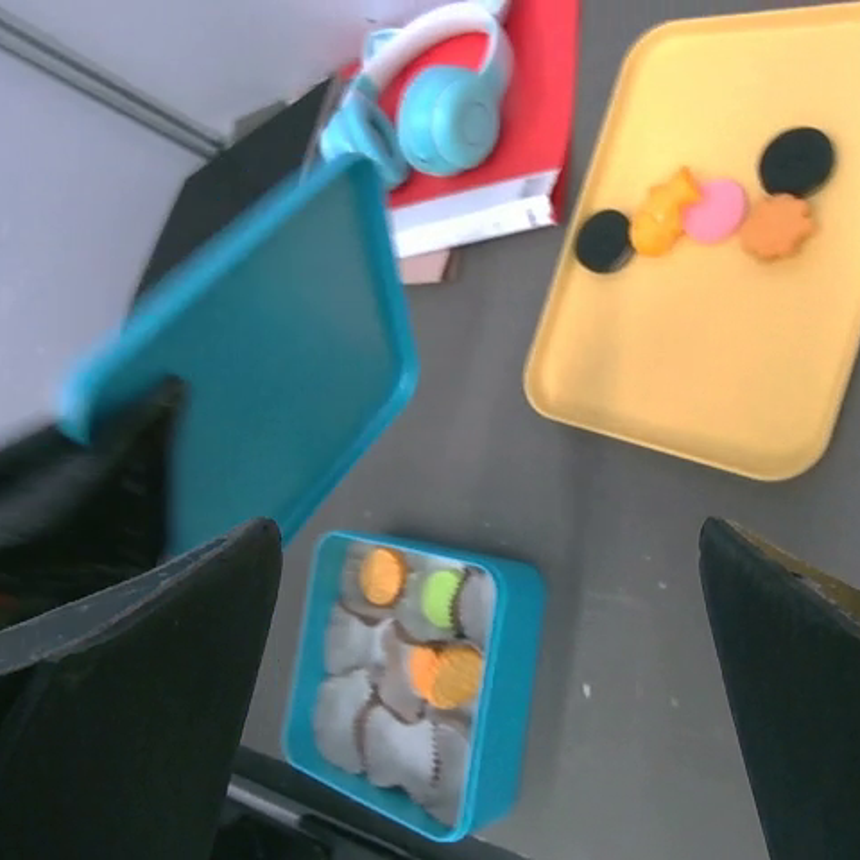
The left/right displacement of the tray located at (705, 353) relative to the tool tip is 13.5 centimetres to the right.
The orange cookie located at (780, 223) lies roughly 37.0 centimetres from the fingertips.
Along where the gripper points, the separation between its tips and the tray located at (705, 353) is 25.9 centimetres.
